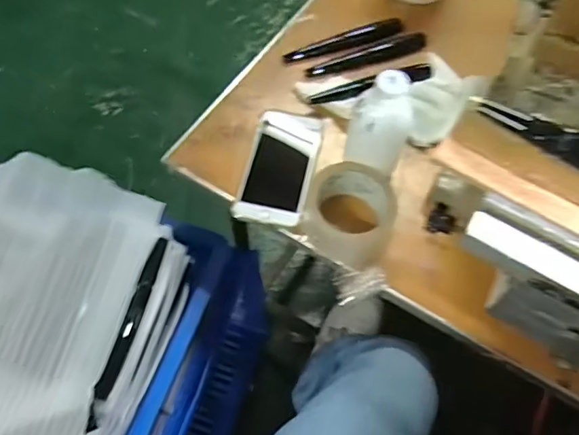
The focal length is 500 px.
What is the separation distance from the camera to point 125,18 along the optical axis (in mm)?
1667

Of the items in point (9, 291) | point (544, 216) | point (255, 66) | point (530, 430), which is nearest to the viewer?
point (544, 216)

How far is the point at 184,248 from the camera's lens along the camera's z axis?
0.60 meters

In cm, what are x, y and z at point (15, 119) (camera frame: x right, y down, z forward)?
(-83.9, -29.8, 152.1)

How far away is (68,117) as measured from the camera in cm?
155.2

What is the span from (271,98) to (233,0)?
4.069 ft

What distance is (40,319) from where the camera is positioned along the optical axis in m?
0.44

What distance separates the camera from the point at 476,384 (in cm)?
95.2

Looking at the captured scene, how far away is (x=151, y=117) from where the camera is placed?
4.649ft

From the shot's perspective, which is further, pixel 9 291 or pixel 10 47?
pixel 10 47

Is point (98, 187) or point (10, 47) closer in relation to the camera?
point (98, 187)

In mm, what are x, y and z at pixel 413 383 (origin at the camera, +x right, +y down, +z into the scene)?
(127, 169, 507)

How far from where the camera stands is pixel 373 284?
50.4 centimetres

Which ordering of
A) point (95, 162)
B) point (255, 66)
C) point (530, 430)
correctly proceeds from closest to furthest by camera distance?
point (255, 66) → point (530, 430) → point (95, 162)

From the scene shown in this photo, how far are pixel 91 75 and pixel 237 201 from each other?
1.26m

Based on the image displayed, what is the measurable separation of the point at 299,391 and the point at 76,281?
1.015 ft

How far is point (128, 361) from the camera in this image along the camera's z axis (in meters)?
0.53

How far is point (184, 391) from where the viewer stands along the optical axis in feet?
2.23

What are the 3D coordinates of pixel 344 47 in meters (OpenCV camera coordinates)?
(0.077, -0.236, 0.692)

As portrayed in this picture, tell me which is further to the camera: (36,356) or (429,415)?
(429,415)

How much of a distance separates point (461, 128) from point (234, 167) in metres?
0.34

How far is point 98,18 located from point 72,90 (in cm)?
28.8

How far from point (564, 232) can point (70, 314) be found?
0.40m
